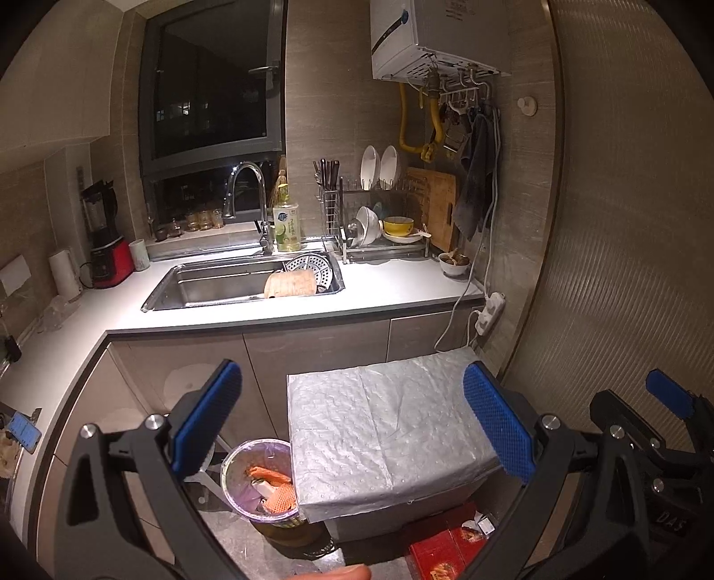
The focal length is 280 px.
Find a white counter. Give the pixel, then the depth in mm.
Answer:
(267,312), 764 mm

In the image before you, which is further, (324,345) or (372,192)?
(372,192)

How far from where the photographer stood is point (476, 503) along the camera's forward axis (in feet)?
2.533

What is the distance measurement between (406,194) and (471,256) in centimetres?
48.1

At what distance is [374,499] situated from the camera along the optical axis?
441mm

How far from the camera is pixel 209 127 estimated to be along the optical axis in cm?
103.5

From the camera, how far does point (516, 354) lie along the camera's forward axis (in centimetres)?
66.8

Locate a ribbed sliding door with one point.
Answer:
[624, 223]

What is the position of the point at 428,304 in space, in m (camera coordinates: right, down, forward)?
(0.236, 0.043, 0.827)

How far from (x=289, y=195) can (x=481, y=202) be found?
0.802 metres

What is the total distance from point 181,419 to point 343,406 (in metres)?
0.639

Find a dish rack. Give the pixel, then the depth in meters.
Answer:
[387,251], 1.077 meters

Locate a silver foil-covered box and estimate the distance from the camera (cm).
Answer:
(383, 428), 59.3 cm

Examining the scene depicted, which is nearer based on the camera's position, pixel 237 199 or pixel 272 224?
pixel 272 224

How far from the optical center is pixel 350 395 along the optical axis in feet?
2.262

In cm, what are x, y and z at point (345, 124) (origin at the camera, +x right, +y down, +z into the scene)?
(-2.9, -71.8, 103.6)

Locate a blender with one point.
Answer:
(105, 241)

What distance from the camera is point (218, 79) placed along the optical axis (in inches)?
36.03

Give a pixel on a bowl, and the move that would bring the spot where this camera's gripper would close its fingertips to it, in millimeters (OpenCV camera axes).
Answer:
(453, 263), offset (357, -128, 788)

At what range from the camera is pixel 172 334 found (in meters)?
0.709

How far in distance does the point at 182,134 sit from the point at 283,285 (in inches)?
38.45

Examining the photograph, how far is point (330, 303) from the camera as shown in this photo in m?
0.806
